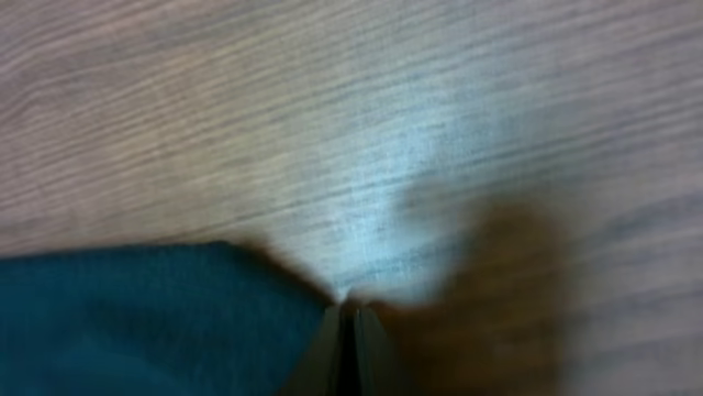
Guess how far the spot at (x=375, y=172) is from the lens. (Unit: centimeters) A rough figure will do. Around 10 cm.
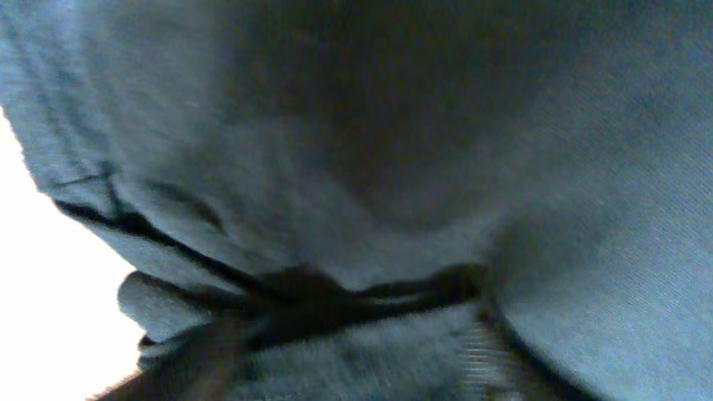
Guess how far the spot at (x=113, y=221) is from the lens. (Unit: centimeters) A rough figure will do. Around 10 cm.
